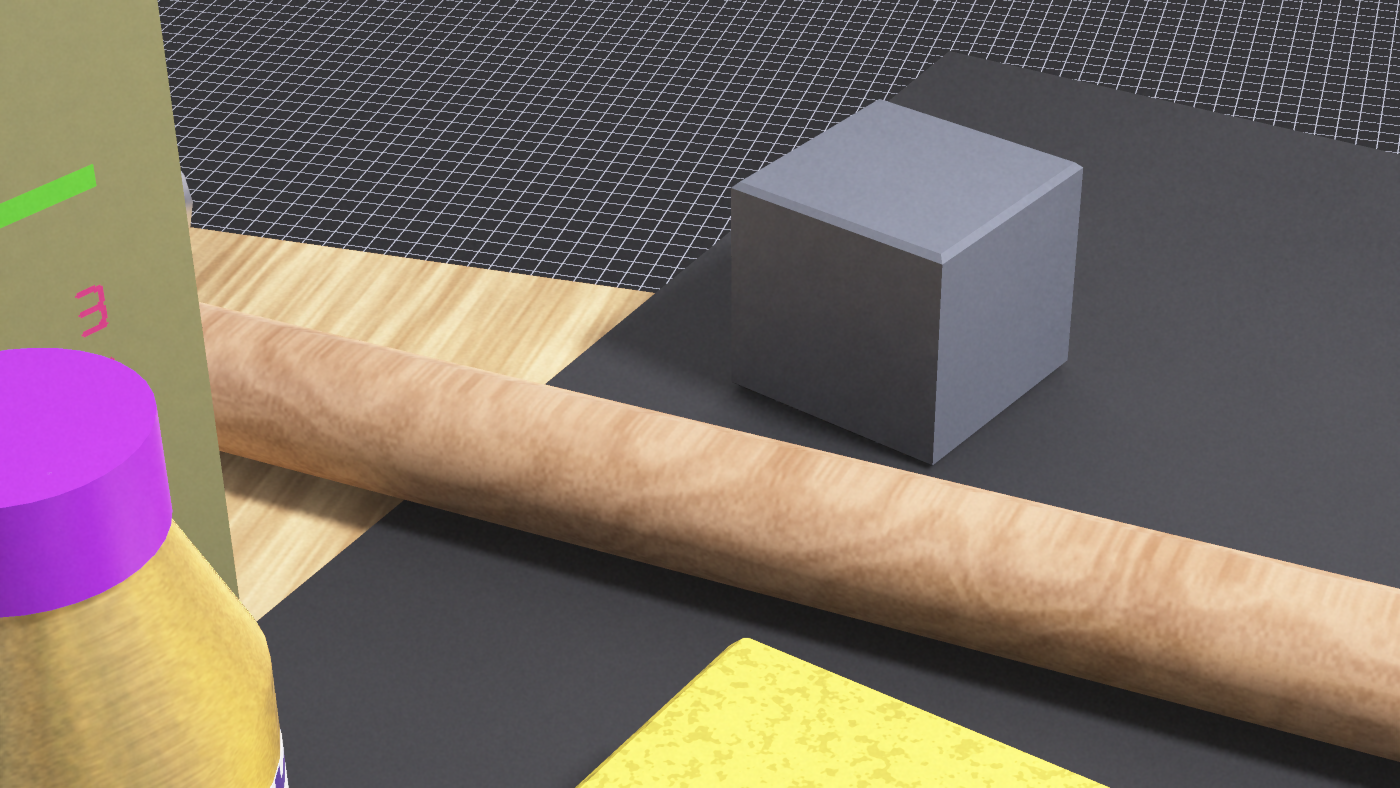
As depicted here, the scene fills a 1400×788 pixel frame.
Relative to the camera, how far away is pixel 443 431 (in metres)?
0.413

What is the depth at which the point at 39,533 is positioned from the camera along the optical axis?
240 millimetres

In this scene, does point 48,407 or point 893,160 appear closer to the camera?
point 48,407

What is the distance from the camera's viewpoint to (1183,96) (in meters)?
2.590

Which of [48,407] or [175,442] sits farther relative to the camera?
[175,442]

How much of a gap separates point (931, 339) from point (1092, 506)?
0.133 feet

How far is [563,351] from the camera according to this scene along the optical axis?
47.9 centimetres

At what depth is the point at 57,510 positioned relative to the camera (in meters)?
0.240

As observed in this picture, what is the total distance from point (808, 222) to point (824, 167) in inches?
0.66

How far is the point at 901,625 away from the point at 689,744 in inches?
2.73

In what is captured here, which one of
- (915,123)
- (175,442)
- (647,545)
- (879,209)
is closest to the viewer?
(175,442)

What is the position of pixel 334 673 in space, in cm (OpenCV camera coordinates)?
(-5.8, 4.4, 39.2)

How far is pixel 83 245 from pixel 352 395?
0.375 ft

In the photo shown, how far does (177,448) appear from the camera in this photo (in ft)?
1.093

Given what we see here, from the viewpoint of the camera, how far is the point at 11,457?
0.245 metres

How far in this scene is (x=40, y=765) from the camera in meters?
0.248

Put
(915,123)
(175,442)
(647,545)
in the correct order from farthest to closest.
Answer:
1. (915,123)
2. (647,545)
3. (175,442)

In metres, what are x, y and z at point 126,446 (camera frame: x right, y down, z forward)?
(-0.057, 0.005, 0.246)

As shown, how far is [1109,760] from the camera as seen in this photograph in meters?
0.373

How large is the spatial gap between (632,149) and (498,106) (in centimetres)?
17.5

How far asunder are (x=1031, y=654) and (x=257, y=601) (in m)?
0.129

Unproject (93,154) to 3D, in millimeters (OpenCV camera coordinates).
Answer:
(-75, -29, 304)
